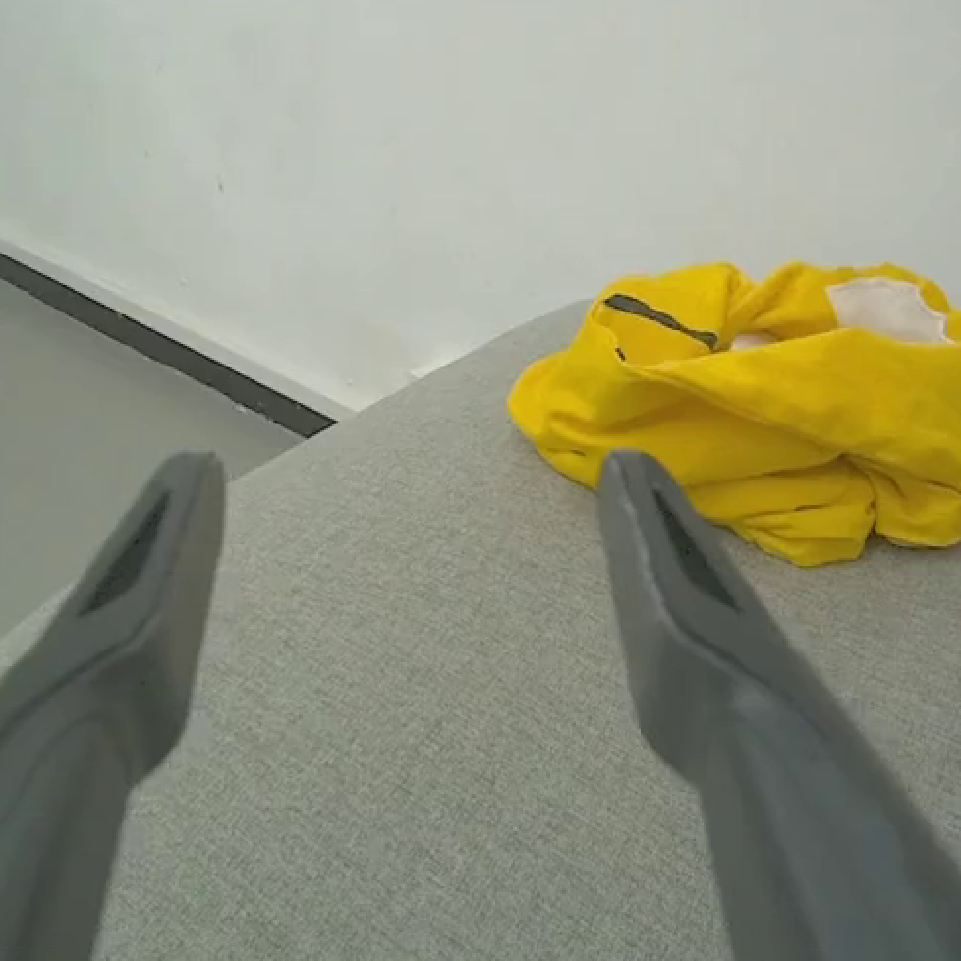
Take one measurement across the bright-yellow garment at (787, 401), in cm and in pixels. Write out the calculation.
True size ≈ 11.1 cm
Opposite edges: (785, 268), (791, 561)
Size in pixels = √((791 - 785)² + (561 - 268)²) = 293 px
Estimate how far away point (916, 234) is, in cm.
65.0
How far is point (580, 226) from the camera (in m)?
0.81
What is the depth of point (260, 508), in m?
0.38
